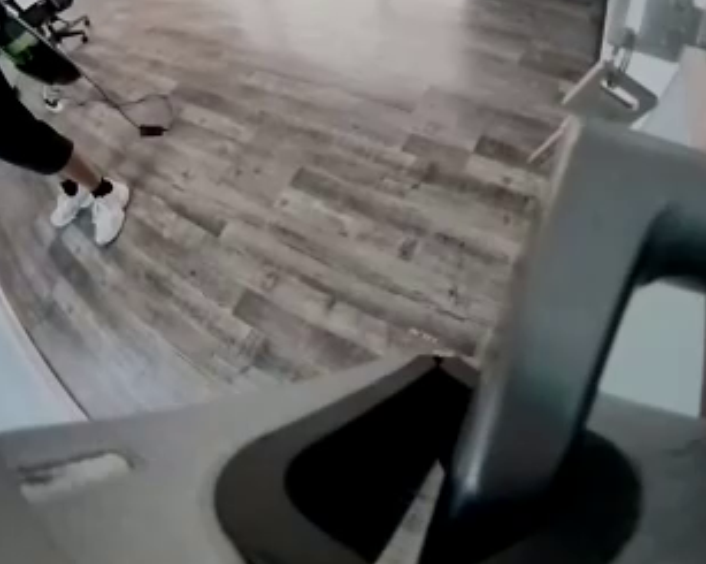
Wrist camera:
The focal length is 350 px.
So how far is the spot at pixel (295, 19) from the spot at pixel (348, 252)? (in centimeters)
~160.2 centimeters
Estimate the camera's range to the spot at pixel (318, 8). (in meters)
~1.782 meters
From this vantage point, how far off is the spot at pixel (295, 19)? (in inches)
~69.8 inches
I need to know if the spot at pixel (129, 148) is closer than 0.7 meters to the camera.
nope
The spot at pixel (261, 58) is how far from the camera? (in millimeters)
~1689 millimeters
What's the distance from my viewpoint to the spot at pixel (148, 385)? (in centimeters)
~122.1 centimeters
